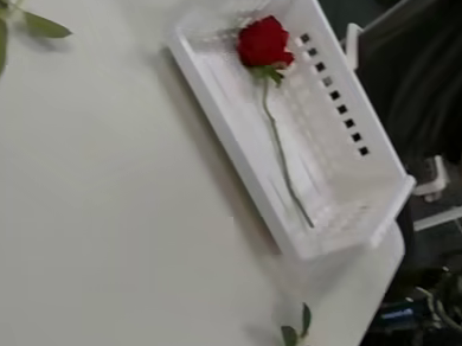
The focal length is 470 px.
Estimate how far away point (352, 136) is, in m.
0.756
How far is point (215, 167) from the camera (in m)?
0.579
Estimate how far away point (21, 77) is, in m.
0.421
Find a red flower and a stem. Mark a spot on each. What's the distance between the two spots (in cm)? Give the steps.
Red flower: at (267, 42), depth: about 68.8 cm
Stem: at (296, 199), depth: about 67.6 cm
Difference across the image: about 23.8 cm
Depth difference = 68.8 - 67.6 = 1.2 cm
Distance = sqrt(difference across the image^2 + depth difference^2) = sqrt(23.8^2 + 1.2^2) = 23.8 cm
